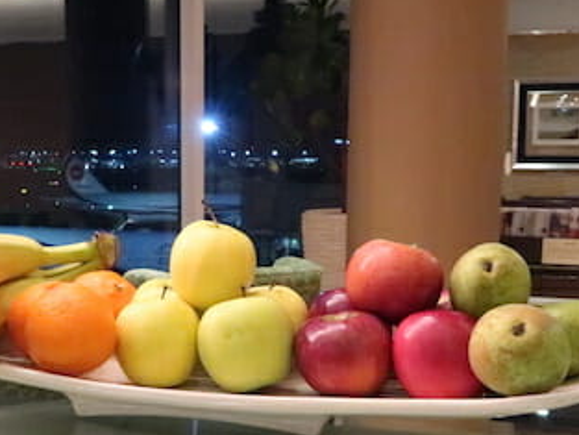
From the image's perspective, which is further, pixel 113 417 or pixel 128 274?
pixel 128 274

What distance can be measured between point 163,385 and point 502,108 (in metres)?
2.61

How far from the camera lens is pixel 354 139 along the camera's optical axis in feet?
10.8

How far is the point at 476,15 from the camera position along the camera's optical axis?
10.2 feet

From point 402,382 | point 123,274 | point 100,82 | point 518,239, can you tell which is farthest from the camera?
point 100,82

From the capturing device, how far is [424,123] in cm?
313

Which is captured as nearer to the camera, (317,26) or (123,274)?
(123,274)

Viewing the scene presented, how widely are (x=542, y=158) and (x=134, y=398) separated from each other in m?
8.68

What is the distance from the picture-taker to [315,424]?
747 mm

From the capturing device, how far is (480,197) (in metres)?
3.15

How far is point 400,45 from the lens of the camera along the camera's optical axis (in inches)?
124

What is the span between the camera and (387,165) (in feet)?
10.4

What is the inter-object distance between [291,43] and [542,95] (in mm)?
5165

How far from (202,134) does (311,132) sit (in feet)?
2.29

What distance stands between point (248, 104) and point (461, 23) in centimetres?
210

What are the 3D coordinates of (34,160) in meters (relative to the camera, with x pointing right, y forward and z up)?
(-1.27, 4.62, 0.29)

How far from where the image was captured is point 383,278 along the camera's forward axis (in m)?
0.81

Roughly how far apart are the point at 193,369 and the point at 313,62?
12.2ft

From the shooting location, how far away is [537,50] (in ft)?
29.8

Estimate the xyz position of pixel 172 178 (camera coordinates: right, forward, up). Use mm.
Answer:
(-615, 4930, 203)

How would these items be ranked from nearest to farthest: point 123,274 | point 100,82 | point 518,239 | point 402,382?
1. point 402,382
2. point 123,274
3. point 518,239
4. point 100,82

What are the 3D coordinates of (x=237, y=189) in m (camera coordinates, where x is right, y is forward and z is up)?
(-0.29, 5.28, 0.15)

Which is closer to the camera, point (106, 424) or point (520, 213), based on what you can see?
point (106, 424)
